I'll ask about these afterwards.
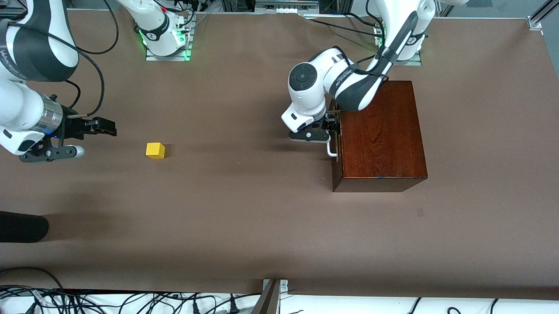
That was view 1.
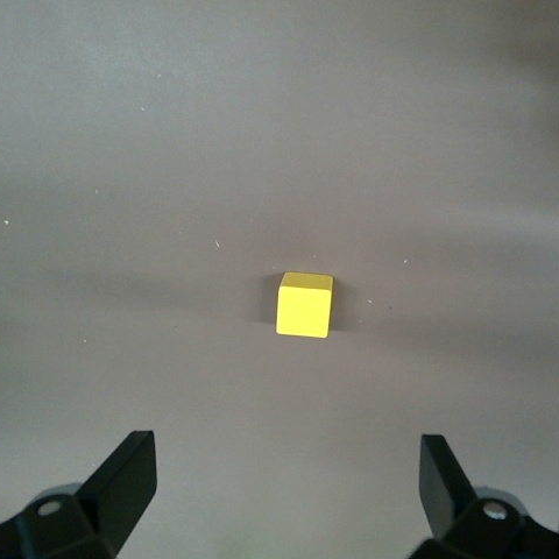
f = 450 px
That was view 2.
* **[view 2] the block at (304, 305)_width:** 0.051 metres
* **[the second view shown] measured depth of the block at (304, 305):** 0.427 metres
